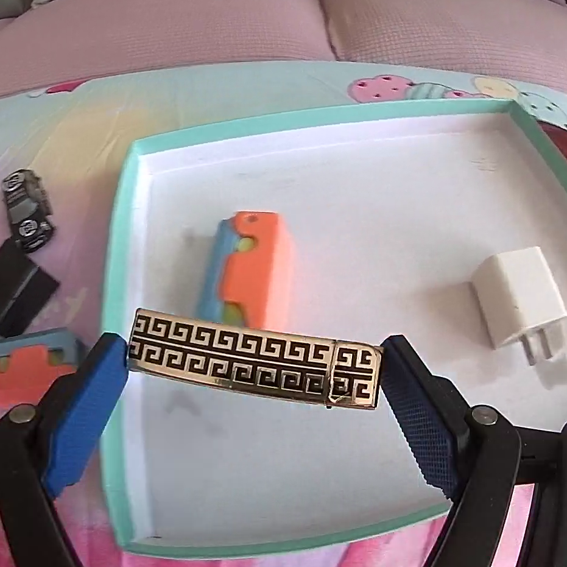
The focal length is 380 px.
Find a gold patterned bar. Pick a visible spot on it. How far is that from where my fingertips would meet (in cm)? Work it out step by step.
Where the fingertips would meet: pixel (252, 339), depth ≈ 12.9 cm
Gold patterned bar: pixel (295, 368), depth ≈ 10.1 cm
Ahead = object depth − fingertip depth = 10.1 − 12.9 = -2.8 cm
Right of the fingertips ≈ 1.2 cm
Down from the fingertips ≈ 0.1 cm
Total distance = √(ahead² + right² + down²) = √((-2.8)² + 1.2² + 0.1²) = 3.0 cm
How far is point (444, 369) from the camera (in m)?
0.154
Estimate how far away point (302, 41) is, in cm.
40.3
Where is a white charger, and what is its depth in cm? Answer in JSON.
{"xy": [514, 285], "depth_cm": 14.5}
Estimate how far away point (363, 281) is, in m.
0.188
